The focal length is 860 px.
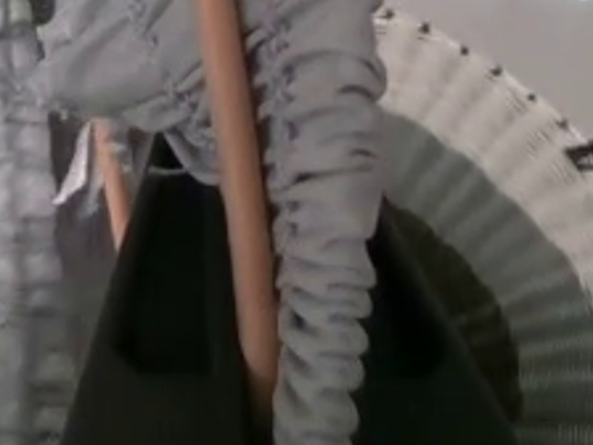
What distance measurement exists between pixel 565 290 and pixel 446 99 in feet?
0.798

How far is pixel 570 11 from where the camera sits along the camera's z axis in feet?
4.909

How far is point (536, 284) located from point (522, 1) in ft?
2.162

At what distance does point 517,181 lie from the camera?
0.913 metres

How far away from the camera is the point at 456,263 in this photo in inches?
42.50

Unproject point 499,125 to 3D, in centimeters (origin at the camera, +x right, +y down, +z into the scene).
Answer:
(19.7, -9.8, 87.5)

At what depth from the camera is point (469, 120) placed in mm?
897

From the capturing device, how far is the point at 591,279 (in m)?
0.916

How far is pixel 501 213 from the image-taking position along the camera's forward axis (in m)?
0.962

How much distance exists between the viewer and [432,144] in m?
0.961

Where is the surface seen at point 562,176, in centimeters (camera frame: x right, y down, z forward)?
(24.9, -4.7, 85.3)

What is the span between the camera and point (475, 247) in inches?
40.88

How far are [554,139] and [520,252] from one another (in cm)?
19.1

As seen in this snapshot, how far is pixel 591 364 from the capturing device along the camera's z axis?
36.96 inches

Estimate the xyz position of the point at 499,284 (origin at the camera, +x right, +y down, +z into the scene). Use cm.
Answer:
(23.0, 6.9, 104.7)
